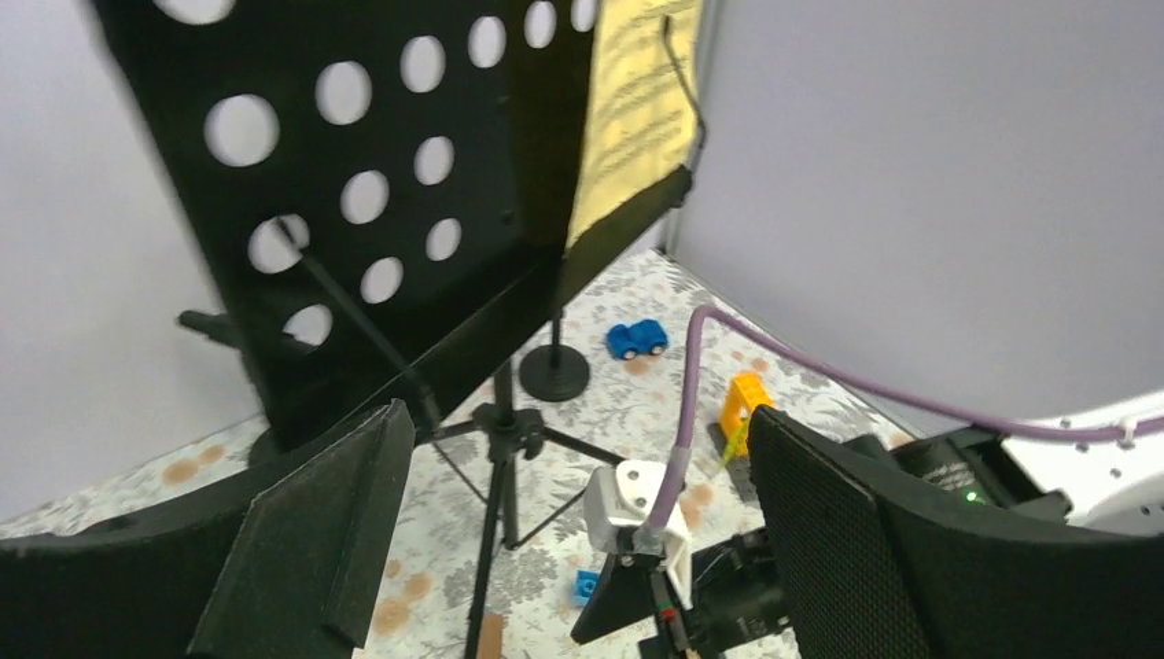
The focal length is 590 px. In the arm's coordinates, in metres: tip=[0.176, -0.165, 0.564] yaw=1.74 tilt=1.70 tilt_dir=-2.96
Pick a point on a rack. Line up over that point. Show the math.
Rack: pixel (369, 206)
Spot straight below the gripper: below the image
Offset right in the image ≈ -0.088 m
Offset up in the image ≈ 0.122 m
Image right, in the arm's axes = (cos(yaw), sin(yaw)) = (cos(1.74), sin(1.74)) = (-0.168, 0.986)
Image up, in the arm's axes = (-sin(yaw), cos(yaw)) = (-0.986, -0.168)
Move = offset right * image right + offset up * image up = -0.088 * (-0.168, 0.986) + 0.122 * (-0.986, -0.168) = (-0.106, -0.107) m
Goal = tip + move = (0.176, -0.165) + (-0.106, -0.107) = (0.070, -0.272) m
Distance to move = sqrt((-0.106)^2 + (-0.107)^2) = 0.151 m
Lined up before the move (within 0.02 m)? 0.151 >= 0.02, so no
